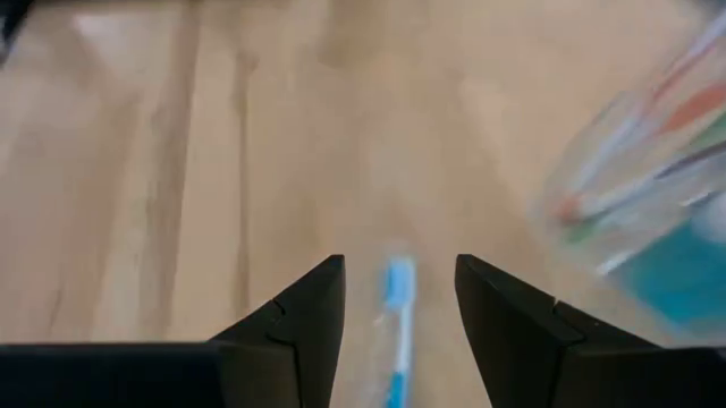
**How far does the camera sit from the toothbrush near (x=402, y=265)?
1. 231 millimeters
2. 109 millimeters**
1.

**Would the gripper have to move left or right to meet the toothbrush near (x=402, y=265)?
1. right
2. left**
1.

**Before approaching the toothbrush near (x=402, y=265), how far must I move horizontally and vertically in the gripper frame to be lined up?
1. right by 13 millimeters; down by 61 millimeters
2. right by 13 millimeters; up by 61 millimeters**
1.

